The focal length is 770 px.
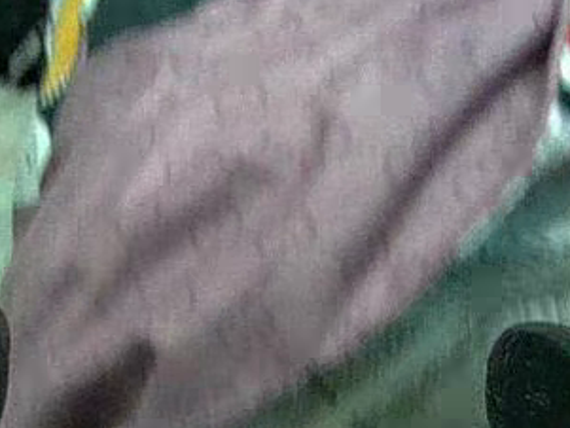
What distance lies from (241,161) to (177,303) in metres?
0.042

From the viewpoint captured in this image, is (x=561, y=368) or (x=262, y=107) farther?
(x=262, y=107)

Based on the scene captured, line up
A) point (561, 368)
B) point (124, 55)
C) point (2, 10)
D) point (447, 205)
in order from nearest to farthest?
point (561, 368) < point (447, 205) < point (124, 55) < point (2, 10)

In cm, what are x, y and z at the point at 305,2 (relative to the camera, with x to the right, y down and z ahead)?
(0.6, -7.5, 28.8)

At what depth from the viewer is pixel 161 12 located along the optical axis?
1.025ft

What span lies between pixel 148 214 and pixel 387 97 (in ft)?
0.232

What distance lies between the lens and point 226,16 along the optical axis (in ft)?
0.961

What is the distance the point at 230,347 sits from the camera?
194 mm

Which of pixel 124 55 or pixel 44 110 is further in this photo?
pixel 44 110

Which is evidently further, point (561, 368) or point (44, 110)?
point (44, 110)

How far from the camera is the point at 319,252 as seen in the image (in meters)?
0.192

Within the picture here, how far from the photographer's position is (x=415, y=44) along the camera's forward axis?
0.211 m

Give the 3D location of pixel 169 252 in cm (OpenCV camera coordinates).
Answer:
(-3.2, 1.1, 20.9)

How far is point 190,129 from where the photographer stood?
0.231 m

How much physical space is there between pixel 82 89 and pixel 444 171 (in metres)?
0.178

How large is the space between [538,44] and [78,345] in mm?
146

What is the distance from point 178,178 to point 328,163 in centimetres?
4.4

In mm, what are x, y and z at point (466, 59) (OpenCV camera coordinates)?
(45, -38, 204)

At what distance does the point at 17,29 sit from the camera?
1.009 metres

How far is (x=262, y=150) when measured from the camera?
20.9 centimetres

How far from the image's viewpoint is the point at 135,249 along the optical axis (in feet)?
0.700

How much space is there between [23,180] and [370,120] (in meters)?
0.282

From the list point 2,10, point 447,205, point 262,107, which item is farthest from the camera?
point 2,10
